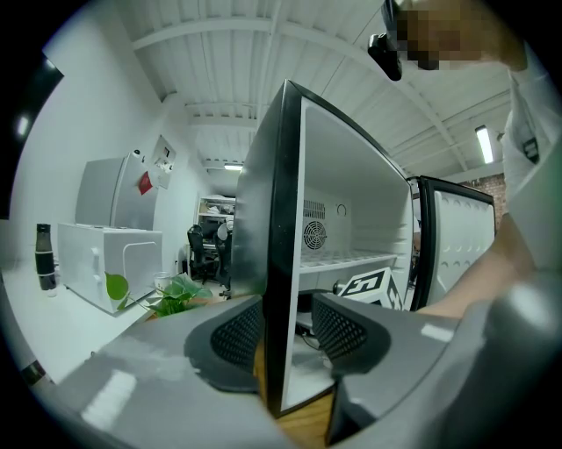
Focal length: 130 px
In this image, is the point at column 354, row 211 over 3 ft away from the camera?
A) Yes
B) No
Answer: B) No
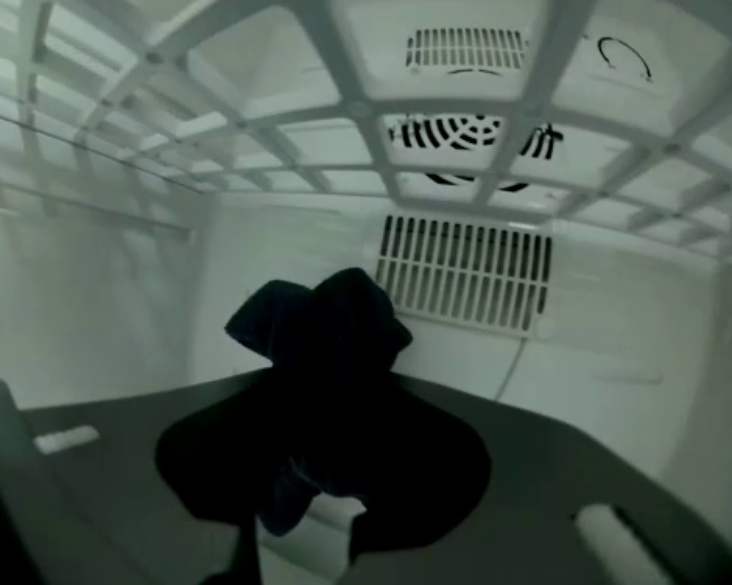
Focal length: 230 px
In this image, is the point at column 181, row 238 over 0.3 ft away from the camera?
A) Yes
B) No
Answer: A) Yes
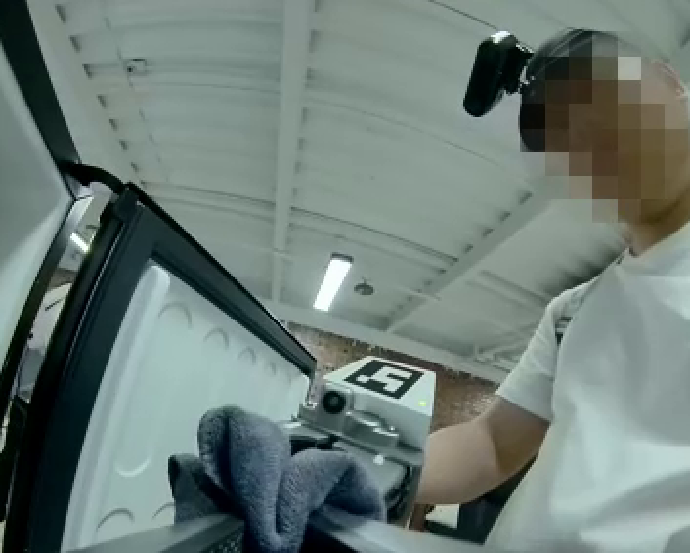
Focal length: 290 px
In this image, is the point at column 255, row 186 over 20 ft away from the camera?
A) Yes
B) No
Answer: B) No
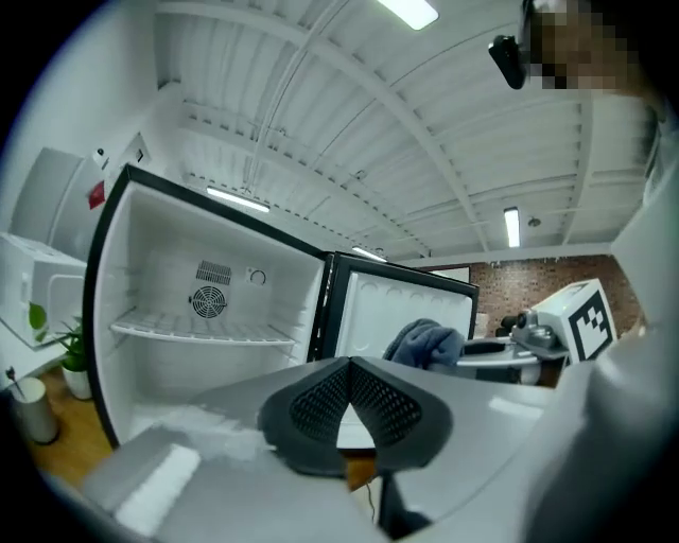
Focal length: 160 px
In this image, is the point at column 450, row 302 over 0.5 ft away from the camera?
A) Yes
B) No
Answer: A) Yes
